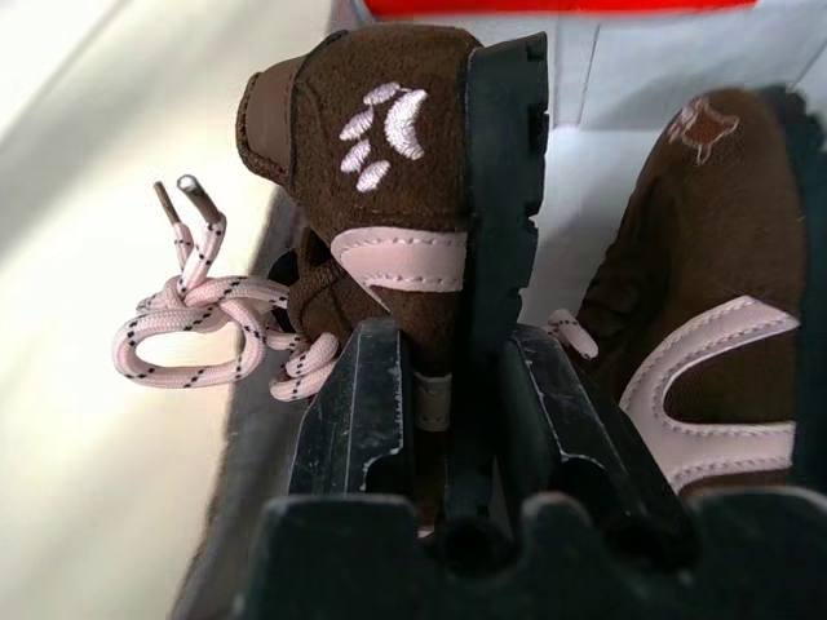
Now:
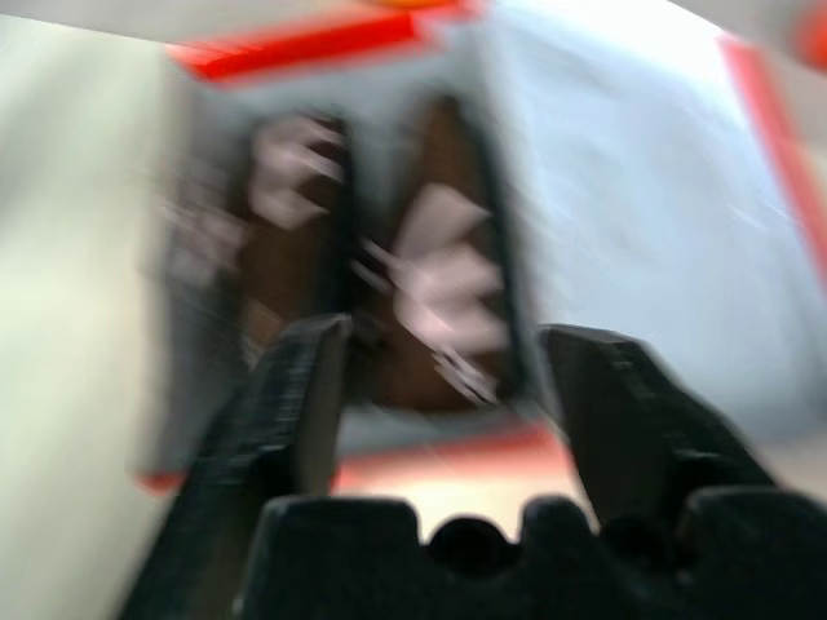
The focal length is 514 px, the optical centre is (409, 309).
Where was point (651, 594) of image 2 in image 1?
on the gripper
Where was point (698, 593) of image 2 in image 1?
on the gripper
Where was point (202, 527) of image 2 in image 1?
on the gripper
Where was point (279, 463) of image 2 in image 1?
on the gripper
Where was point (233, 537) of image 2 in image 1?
on the gripper
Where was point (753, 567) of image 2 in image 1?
on the gripper
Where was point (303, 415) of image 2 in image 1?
on the gripper
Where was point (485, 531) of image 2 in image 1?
on the gripper
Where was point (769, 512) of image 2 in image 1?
on the gripper
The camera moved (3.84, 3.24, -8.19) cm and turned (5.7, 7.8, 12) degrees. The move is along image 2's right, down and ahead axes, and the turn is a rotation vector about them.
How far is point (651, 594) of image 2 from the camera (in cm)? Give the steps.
In image 1: it moves with the camera, so can't triangulate
Depth by eye: about 5.1 cm
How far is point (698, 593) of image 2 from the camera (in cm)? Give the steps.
In image 1: it moves with the camera, so can't triangulate
Depth by eye: about 5.1 cm
